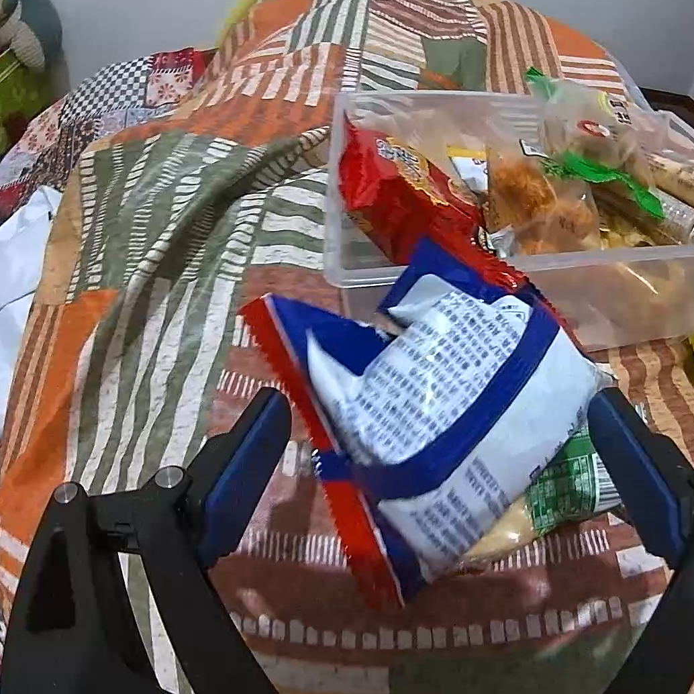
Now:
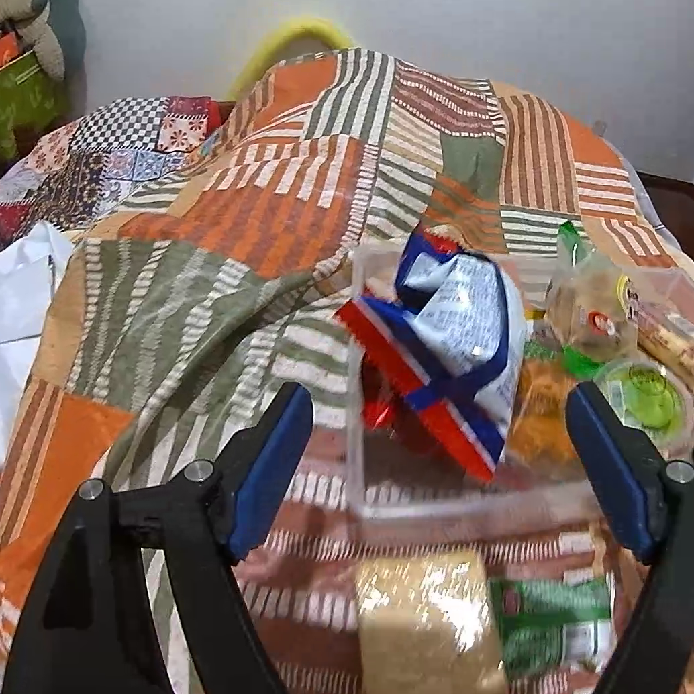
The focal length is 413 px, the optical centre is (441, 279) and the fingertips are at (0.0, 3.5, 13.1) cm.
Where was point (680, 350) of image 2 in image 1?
[677, 169]
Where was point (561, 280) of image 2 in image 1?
[546, 114]
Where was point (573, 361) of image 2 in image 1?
[572, 162]
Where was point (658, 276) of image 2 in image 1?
[649, 117]
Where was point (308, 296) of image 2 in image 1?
[297, 166]
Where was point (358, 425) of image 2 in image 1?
[341, 231]
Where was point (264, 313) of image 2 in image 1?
[253, 179]
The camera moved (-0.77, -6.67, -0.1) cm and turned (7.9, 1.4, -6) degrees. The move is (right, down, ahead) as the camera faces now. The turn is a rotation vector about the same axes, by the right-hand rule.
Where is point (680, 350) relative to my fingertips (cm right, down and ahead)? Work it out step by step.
Same point in image 1: (677, 169)
Lens distortion: too large to triangulate
Estimated depth ≈ 23.0 cm
Right of the camera ≈ 15.3 cm
Down from the camera ≈ 4.5 cm
Offset = (right, down, depth) - fingertips = (15.3, 4.5, 23.0) - (0.0, 3.5, 13.1) = (15.3, 1.0, 9.9) cm
If I closed now, would that point be between the fingertips? no
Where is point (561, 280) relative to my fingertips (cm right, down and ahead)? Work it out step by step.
Same point in image 1: (546, 114)
Lens distortion: too large to triangulate
Estimated depth ≈ 23.8 cm
Right of the camera ≈ 7.1 cm
Down from the camera ≈ 0.0 cm
Offset = (right, down, depth) - fingertips = (7.1, 0.0, 23.8) - (0.0, 3.5, 13.1) = (7.1, -3.5, 10.7) cm
If I closed now, would that point be between the fingertips? no
